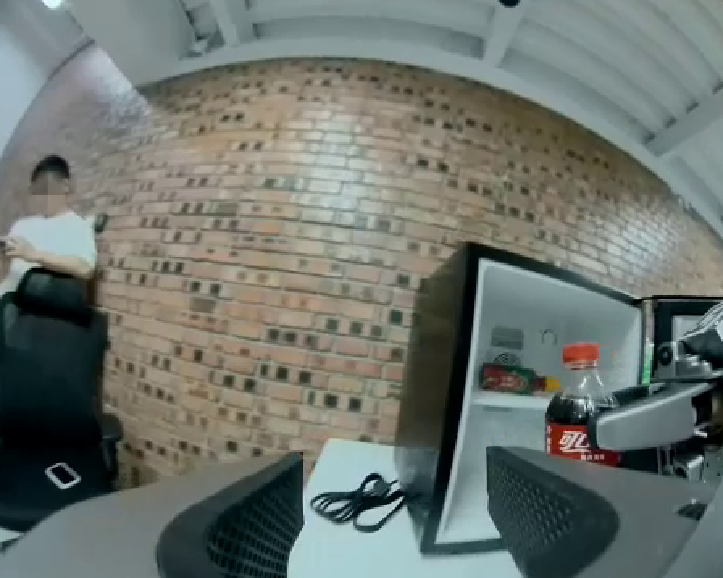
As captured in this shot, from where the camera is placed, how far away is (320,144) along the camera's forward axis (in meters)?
0.959

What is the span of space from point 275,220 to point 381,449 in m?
0.861

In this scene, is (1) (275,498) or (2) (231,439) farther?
(2) (231,439)

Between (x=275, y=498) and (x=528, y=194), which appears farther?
(x=528, y=194)

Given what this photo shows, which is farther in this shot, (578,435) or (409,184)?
(409,184)

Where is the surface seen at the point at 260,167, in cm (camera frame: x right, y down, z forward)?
(-41.0, -49.5, 94.7)

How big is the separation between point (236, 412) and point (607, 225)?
5.938 ft

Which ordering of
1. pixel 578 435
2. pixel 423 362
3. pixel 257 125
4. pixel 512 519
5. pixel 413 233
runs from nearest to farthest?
pixel 512 519 < pixel 578 435 < pixel 423 362 < pixel 413 233 < pixel 257 125

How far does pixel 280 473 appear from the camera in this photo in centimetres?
6.6

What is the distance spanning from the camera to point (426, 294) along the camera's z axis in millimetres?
519

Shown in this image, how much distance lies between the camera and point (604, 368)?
34.5cm

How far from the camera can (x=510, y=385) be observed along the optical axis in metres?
0.393

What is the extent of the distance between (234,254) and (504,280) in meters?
0.867

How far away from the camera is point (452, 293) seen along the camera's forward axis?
0.343m

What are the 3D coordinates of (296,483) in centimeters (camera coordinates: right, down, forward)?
(-2.7, 7.0, 7.3)

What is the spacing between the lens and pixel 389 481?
0.454m

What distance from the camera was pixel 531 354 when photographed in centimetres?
48.3

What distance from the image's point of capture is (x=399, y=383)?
2.444 ft

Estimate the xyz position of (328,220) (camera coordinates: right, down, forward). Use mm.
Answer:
(-119, -244, 878)

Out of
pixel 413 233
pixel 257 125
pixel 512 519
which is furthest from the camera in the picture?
pixel 257 125

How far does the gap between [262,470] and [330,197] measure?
92.4 cm

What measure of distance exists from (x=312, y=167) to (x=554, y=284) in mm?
917

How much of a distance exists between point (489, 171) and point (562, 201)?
377mm
